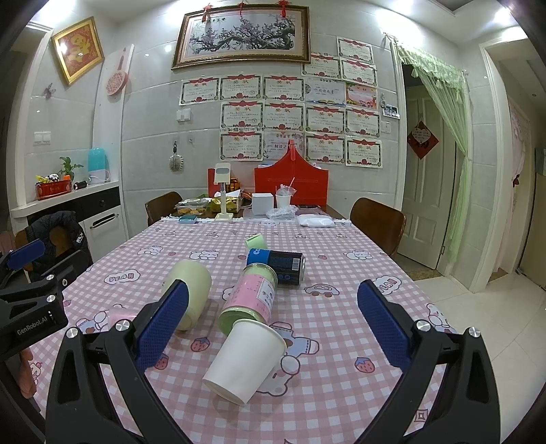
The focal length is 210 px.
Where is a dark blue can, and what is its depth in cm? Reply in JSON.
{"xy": [276, 265], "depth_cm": 40.1}
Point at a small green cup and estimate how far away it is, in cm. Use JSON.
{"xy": [256, 241], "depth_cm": 52.0}
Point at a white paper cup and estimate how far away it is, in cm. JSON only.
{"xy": [244, 360], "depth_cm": 18.0}
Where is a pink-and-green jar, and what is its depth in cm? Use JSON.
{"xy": [251, 297], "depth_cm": 27.5}
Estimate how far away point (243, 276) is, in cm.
33.9
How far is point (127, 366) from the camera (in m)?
0.044
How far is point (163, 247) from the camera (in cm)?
56.8
